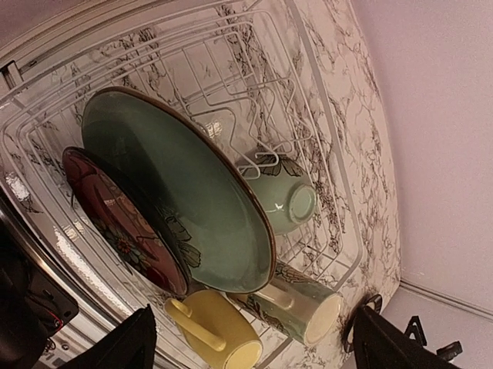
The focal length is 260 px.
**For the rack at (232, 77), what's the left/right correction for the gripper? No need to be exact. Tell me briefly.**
3 cm to the left to line up with the rack at (232, 77).

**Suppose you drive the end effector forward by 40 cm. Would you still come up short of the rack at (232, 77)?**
no

